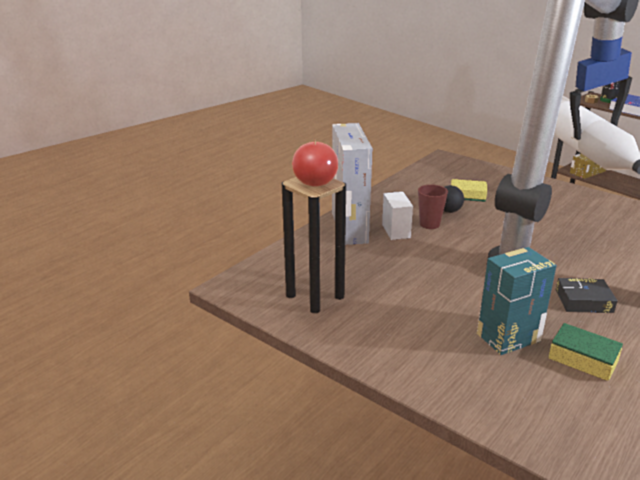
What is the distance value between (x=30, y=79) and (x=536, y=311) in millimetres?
3899

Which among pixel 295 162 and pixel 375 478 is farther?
pixel 375 478

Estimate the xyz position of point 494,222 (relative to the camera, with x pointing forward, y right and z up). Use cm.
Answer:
(147.8, 41.1, 4.1)

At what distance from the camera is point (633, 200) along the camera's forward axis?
1576 mm

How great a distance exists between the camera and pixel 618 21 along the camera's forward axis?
4.105 feet

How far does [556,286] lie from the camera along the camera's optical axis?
122.3 centimetres

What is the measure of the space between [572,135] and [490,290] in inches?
23.47

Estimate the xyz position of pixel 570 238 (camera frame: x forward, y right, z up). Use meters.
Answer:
(1.409, 0.562, 0.003)

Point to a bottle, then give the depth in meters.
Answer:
(598, 140), 1.379 meters

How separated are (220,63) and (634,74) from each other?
2.958 meters

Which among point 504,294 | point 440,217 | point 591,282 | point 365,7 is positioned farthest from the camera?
point 365,7

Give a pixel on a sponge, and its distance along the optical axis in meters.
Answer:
[585,351], 1.009 meters

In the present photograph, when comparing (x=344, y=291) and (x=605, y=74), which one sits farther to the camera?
(x=605, y=74)

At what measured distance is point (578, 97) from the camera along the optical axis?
1.347m

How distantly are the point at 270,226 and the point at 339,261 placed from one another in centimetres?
210.4

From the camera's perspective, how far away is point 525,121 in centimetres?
114.6

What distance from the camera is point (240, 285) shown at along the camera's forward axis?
125.0 cm

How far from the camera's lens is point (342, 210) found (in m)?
1.111

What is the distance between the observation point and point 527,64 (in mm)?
3873
